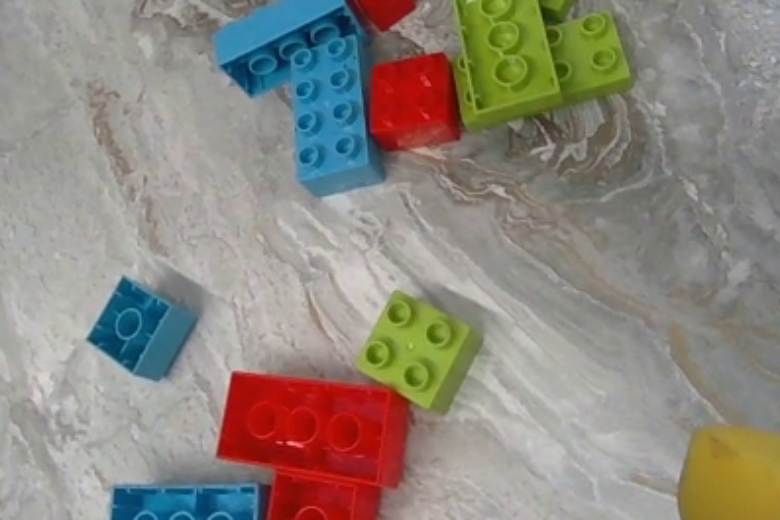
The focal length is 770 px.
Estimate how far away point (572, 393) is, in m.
0.255
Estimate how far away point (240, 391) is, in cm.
28.6
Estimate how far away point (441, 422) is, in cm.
27.0
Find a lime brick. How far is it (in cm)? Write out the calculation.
Location: (590, 57)
Opposite edges: (581, 21), (599, 95)
Apparent span = sqrt((599 - 581)^2 + (95 - 21)^2) = 76 px
Actual span: about 3.0 cm
Distance = focal length * actual span / apparent span = 770 * 3.0 / 76 = 30.4 cm
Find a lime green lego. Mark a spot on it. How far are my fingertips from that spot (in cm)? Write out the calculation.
Where the fingertips would meet: pixel (306, 471), depth: about 9.3 cm
Lime green lego: pixel (419, 352), depth: about 26.4 cm
Ahead = object depth - fingertip depth = 26.4 - 9.3 = 17.1 cm
Right of the fingertips: about 4.1 cm
Down from the fingertips: about 2.3 cm
Distance = sqrt(ahead^2 + right^2 + down^2) = sqrt(17.1^2 + 4.1^2 + 2.3^2) = 17.7 cm
